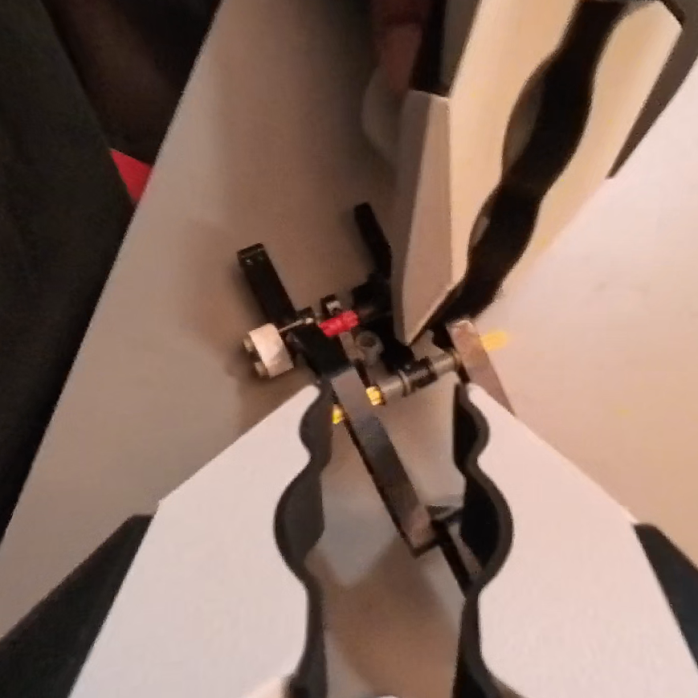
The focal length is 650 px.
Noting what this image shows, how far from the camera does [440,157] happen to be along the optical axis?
0.16 meters

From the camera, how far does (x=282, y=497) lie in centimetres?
9.6

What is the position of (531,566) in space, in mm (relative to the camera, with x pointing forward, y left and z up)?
(80, -24, -29)

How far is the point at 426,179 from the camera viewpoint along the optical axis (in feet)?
0.53

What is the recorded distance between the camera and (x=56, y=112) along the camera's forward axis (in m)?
0.24

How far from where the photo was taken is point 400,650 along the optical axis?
19.3 cm

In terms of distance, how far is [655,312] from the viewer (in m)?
0.23

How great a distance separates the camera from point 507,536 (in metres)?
0.09

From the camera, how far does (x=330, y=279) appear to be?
0.22 meters

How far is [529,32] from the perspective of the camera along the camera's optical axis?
6.03 inches
